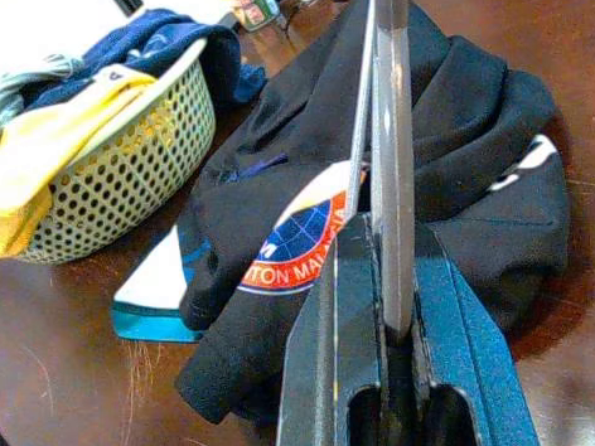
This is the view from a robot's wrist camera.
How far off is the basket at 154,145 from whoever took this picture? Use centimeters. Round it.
approximately 40 cm
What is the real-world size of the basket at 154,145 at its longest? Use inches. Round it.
approximately 8 in
